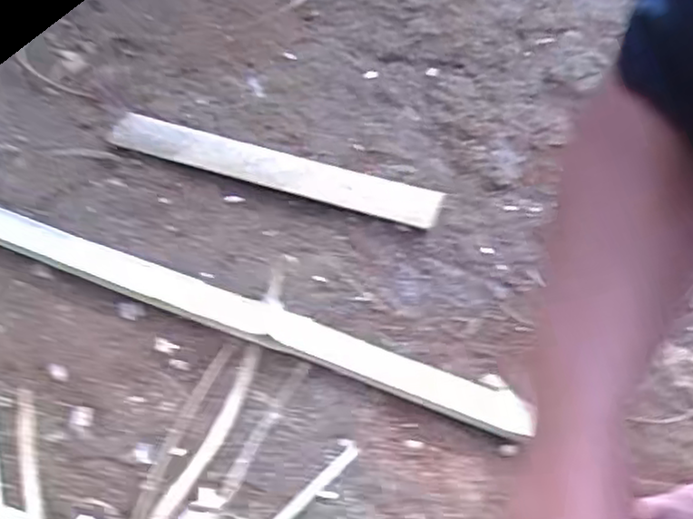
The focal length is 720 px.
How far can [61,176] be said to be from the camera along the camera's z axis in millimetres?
704

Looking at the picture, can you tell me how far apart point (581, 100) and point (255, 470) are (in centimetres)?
52.2

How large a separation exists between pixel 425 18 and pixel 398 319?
41.7cm

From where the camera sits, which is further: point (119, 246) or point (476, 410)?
point (119, 246)

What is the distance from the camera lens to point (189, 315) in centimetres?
59.5

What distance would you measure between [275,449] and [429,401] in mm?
124

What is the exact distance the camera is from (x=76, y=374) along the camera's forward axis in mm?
574

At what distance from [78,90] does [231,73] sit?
167 millimetres

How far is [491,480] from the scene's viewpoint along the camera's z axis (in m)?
0.53

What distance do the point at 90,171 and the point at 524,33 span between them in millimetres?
513

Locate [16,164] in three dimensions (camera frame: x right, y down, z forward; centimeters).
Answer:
(-32.2, -9.3, 70.4)

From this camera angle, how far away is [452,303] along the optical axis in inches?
24.68

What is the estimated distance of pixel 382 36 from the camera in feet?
2.77

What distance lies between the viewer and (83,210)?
679 millimetres

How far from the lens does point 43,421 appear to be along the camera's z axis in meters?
0.55

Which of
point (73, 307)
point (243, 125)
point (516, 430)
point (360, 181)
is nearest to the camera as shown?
point (516, 430)

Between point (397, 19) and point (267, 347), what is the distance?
468 mm

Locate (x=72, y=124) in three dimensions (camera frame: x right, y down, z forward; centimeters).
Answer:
(-28.5, -14.0, 74.8)

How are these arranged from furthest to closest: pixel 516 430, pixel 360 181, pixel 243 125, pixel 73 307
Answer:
pixel 243 125
pixel 360 181
pixel 73 307
pixel 516 430

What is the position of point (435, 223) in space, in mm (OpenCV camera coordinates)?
(82, -33, 663)

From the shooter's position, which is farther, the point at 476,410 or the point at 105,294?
the point at 105,294

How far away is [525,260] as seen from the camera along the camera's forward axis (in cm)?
64.9

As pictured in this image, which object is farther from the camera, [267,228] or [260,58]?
[260,58]
